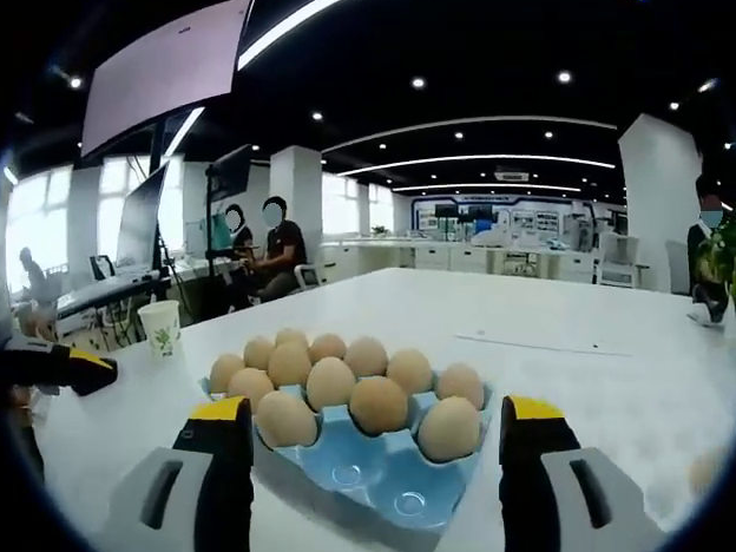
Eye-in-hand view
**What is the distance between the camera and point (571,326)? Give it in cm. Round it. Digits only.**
34

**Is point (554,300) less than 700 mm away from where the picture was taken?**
yes

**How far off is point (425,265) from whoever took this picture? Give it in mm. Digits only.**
2686

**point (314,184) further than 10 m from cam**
no

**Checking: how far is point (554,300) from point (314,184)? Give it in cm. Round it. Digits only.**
453

